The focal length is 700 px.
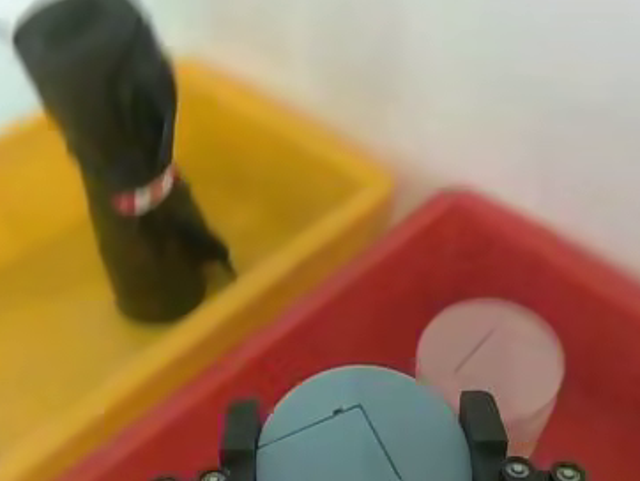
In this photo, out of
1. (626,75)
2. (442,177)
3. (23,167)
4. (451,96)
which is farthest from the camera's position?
(23,167)

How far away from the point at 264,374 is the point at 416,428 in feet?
0.368

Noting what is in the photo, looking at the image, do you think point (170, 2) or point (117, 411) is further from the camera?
point (170, 2)

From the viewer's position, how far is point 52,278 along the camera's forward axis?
14.72 inches

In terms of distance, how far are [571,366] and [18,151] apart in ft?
0.949

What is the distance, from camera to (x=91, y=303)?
0.360 meters

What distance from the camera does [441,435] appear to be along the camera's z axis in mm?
157

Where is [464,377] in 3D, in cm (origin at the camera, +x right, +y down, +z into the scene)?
(4.8, 4.6, 22.9)

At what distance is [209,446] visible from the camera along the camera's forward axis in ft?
0.839

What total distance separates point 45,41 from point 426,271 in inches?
7.07

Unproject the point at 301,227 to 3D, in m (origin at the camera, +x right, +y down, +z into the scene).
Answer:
(-0.010, -0.007, 0.376)

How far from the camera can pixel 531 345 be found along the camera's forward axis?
23.5cm

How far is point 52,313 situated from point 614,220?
27.1 centimetres

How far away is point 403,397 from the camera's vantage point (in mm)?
163

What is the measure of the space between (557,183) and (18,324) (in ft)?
0.880

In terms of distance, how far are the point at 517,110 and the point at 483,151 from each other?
28mm

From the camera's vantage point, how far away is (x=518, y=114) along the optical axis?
27.9cm

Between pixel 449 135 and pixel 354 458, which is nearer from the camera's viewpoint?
pixel 354 458

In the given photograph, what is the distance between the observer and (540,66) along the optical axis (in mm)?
261

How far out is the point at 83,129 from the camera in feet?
0.839

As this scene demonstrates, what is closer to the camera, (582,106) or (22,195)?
(582,106)

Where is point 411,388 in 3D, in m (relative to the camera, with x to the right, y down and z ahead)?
(0.022, 0.035, 0.164)

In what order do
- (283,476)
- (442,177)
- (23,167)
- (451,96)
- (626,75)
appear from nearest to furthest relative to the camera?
(283,476) < (626,75) < (451,96) < (442,177) < (23,167)
